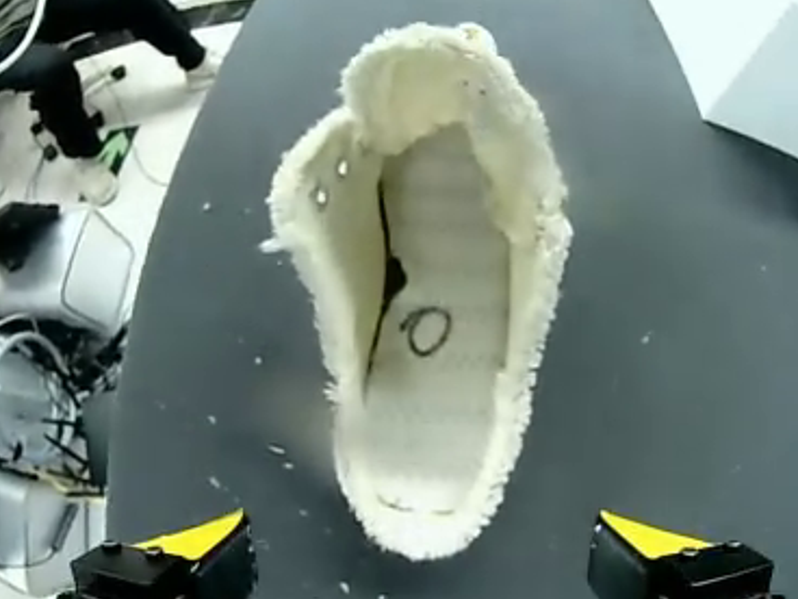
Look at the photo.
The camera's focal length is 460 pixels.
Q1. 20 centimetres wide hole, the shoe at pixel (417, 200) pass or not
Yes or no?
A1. Yes.

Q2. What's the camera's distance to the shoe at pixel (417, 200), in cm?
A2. Around 23.5 centimetres.

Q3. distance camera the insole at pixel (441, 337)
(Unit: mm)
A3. Around 215 millimetres.

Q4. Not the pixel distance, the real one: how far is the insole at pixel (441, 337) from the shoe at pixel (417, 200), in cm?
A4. Around 7.9 centimetres.

